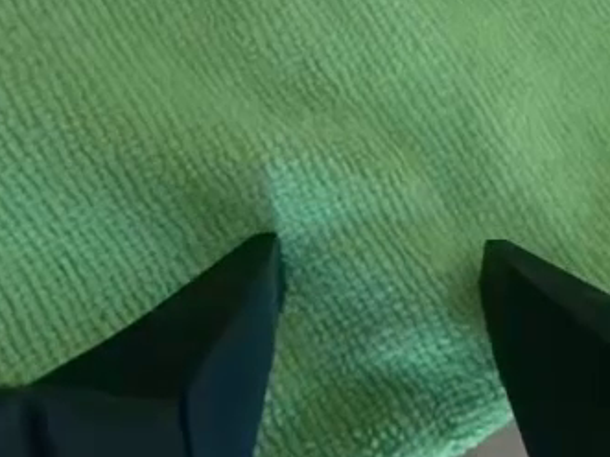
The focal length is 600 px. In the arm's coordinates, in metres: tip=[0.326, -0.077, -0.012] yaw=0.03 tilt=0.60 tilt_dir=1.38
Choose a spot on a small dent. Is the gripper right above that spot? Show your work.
Small dent: pixel (293, 207)
Going straight down, the gripper lands at: (386, 272)
Gap right in the image ≈ -0.018 m
Gap up in the image ≈ 0.012 m
Image right, in the arm's axes = (cos(yaw), sin(yaw)) = (cos(0.03), sin(0.03)) = (1.000, 0.030)
Image up, in the arm's axes = (-sin(yaw), cos(yaw)) = (-0.030, 1.000)
Move = gap right · image right + gap up · image up = -0.018 · (1.000, 0.030) + 0.012 · (-0.030, 1.000) = (-0.018, 0.011) m
New position = tip + move = (0.326, -0.077) + (-0.018, 0.011) = (0.308, -0.066) m
Distance to move = √((-0.018)² + 0.011²) = 0.021 m
Lined up (within 0.02 m)? 0.021 ≥ 0.02, so no
